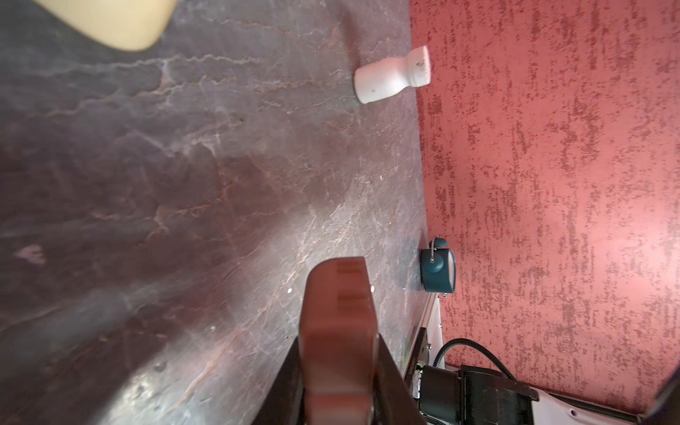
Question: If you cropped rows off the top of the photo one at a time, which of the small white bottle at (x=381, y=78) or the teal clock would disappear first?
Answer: the small white bottle

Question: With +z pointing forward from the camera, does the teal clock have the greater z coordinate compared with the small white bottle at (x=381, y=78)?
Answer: yes

